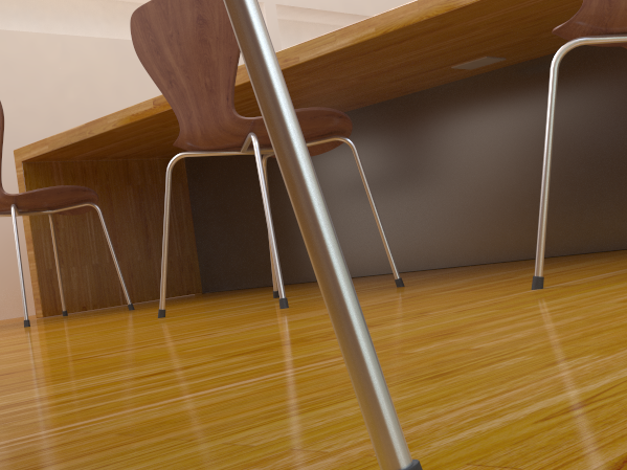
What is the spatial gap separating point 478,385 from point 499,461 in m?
0.20

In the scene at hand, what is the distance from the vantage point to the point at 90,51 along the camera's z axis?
13.8 feet

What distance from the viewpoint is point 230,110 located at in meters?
1.93

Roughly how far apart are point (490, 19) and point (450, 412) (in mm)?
1698

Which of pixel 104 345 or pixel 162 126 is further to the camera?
pixel 162 126

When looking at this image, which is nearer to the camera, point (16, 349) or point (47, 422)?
point (47, 422)

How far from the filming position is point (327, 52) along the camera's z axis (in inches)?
86.6

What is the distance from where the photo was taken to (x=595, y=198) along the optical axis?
2.54 m

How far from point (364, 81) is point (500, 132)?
1.43 ft

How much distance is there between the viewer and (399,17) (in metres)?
2.05

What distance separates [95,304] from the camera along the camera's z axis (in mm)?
3406

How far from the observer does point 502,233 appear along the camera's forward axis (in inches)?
108

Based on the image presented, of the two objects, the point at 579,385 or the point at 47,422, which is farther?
the point at 47,422

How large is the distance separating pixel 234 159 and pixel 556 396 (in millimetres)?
3095

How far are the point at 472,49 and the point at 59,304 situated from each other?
5.75ft

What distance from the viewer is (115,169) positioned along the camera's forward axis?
3534 millimetres

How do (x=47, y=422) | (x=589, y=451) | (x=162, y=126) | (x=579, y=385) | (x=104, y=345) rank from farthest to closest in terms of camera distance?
(x=162, y=126), (x=104, y=345), (x=47, y=422), (x=579, y=385), (x=589, y=451)

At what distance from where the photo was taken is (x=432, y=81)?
2777 millimetres

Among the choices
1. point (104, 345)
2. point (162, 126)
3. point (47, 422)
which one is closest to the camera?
point (47, 422)

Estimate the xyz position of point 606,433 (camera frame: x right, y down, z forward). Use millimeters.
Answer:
(130, 89, 414)

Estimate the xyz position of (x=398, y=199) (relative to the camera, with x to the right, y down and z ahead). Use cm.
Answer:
(27, -11, 302)

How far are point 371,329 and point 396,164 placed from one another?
195 centimetres

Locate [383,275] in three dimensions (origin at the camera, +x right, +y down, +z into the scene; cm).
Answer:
(22, 13, 298)
